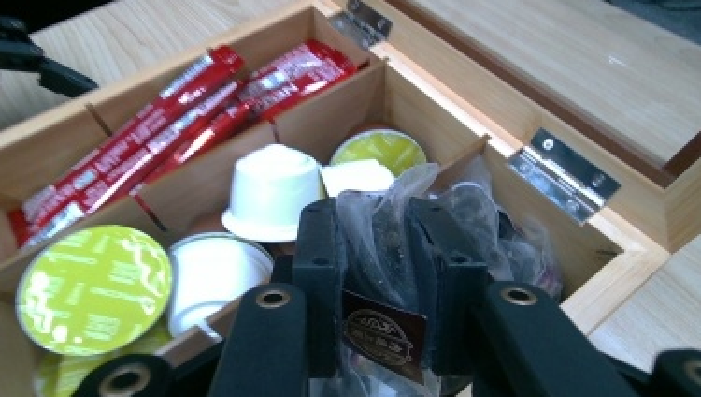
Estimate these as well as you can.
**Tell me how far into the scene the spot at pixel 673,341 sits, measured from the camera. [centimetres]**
Looks like 20 cm.

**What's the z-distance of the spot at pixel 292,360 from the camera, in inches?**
2 in from the camera.

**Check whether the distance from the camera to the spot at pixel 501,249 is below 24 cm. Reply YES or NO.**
YES

